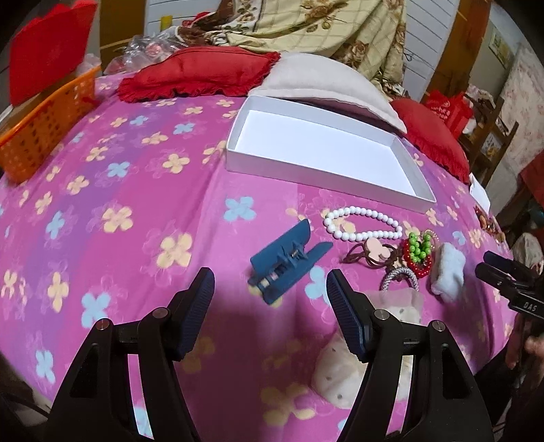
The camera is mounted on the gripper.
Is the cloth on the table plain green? No, it's purple with flowers.
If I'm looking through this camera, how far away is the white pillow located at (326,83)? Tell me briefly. Close to 410 mm.
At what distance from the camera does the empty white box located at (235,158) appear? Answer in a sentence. Its depth is about 245 mm.
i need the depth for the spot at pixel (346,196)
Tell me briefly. 277 mm.
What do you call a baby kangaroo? A joey.
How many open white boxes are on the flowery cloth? There is one open white box.
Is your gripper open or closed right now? It's open.
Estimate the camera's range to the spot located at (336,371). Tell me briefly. Depth: 126 mm.
